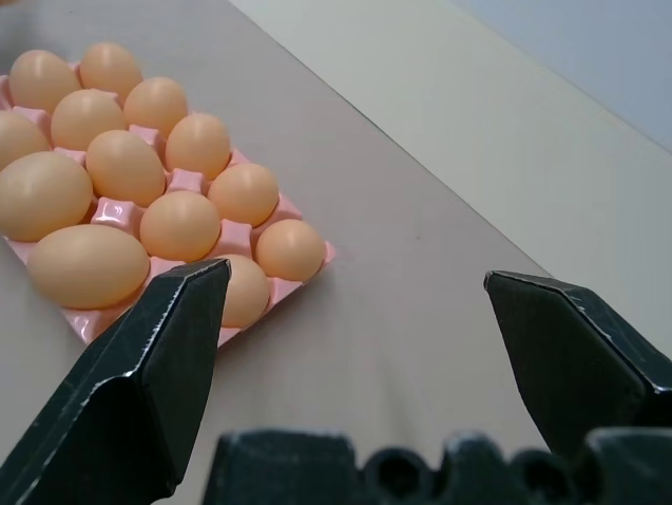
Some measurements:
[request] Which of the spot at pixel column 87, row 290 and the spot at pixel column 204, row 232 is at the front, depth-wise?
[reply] the spot at pixel column 87, row 290
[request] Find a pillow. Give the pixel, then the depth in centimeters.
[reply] pillow not visible
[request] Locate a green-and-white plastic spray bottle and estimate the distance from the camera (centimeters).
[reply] not in view
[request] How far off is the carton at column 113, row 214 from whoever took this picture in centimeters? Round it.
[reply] 21 cm
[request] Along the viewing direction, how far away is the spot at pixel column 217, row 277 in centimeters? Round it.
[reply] 9 cm
